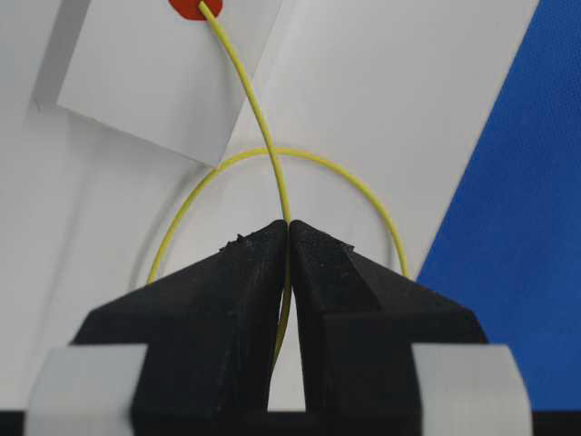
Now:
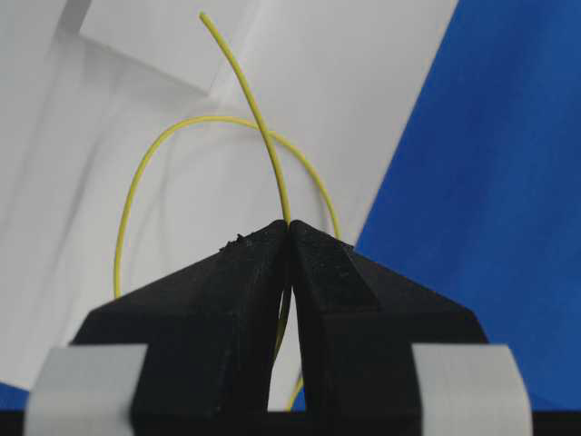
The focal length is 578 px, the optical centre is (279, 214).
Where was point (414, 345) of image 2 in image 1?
on the gripper
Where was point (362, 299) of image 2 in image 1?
on the gripper
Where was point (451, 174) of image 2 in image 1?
[515, 232]
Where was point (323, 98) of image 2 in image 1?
[359, 157]
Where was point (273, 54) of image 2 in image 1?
[297, 108]
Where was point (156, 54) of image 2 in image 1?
[151, 128]
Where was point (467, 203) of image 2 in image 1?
[534, 265]
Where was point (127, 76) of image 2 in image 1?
[120, 147]
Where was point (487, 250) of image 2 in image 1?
[556, 316]
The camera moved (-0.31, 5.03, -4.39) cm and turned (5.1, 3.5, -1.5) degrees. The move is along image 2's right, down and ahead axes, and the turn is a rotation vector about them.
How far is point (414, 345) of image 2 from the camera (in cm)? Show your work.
Same point in image 1: it moves with the camera, so can't triangulate
Depth by eye: about 7.2 cm
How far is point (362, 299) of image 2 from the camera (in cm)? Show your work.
Same point in image 1: it moves with the camera, so can't triangulate
Depth by eye: about 8.9 cm
